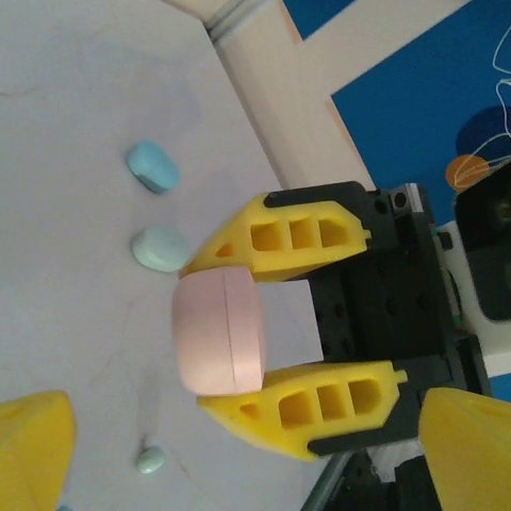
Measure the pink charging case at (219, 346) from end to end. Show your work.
Physical size ~ 3.7 cm
Edges: (212, 269), (224, 394)
Size in the image = sqrt((224 - 212)**2 + (394 - 269)**2) = 126 px
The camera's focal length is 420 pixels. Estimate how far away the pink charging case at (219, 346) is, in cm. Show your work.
Depth = focal length * physical size / size in the image = 420 * 3.7 / 126 = 12.3 cm
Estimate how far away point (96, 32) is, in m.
0.49
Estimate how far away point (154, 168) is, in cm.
43.9
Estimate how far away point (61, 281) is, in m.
0.33
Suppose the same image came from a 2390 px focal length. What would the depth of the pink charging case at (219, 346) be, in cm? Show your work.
Depth = focal length * physical size / size in the image = 2390 * 3.7 / 126 = 70.2 cm
